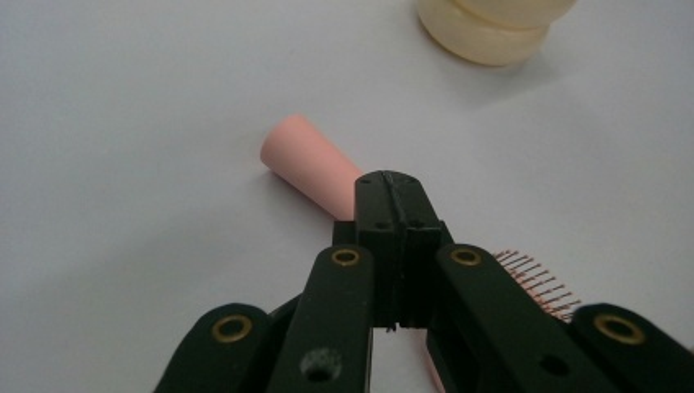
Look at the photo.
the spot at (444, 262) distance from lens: 3 inches.
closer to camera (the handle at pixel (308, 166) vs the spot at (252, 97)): The handle at pixel (308, 166).
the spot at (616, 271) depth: 8 inches.
